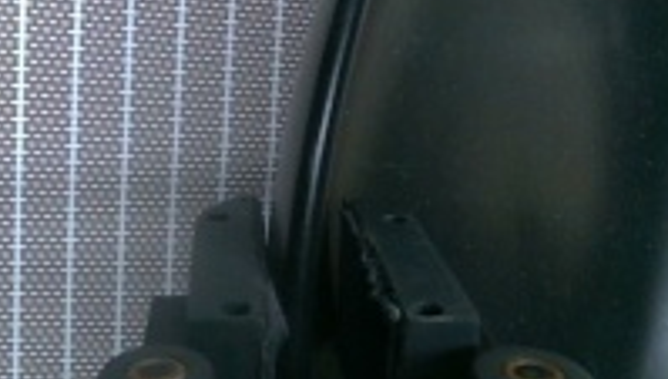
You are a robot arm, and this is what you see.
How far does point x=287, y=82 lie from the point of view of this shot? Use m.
0.193

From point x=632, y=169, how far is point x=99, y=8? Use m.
0.155

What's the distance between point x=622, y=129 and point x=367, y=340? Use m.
0.154

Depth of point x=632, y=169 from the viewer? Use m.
0.223

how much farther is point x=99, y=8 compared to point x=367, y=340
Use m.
0.083

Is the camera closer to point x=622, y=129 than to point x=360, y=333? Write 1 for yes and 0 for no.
0

